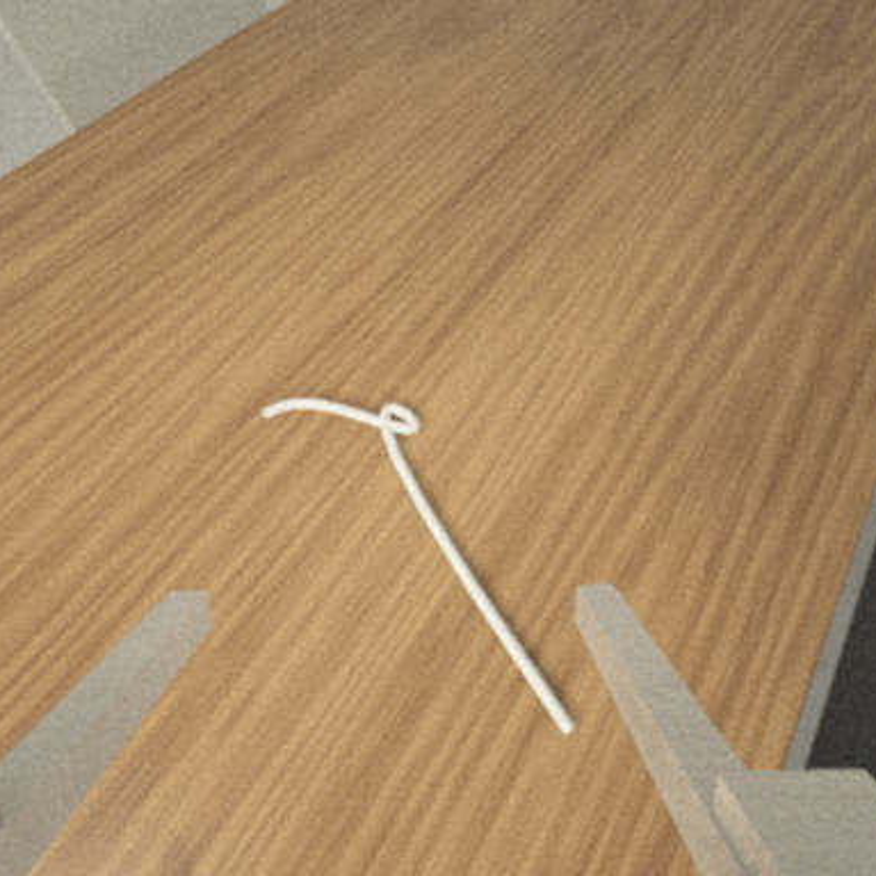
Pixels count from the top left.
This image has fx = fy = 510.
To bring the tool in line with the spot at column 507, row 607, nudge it right.
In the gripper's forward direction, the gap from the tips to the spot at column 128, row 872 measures 5.5 cm.
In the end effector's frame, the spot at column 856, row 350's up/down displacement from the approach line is 5.6 cm up.
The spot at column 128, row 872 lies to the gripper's left.
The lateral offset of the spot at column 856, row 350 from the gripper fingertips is 27.3 cm right.
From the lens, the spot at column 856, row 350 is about 31.9 cm away.
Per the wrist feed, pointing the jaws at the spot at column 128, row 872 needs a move down.
